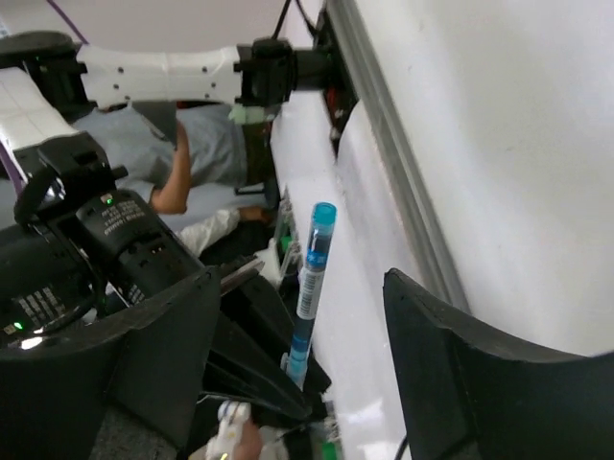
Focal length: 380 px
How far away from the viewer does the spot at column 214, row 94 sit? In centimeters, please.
Approx. 50.9 cm.
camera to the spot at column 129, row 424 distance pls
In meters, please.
Approx. 0.079 m.
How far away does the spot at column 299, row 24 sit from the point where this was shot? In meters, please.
Approx. 0.732 m.
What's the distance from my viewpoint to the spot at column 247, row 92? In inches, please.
Approx. 20.6 in.
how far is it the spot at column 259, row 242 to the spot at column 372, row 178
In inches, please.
Approx. 34.2 in.
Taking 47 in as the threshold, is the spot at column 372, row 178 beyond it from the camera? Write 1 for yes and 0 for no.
0
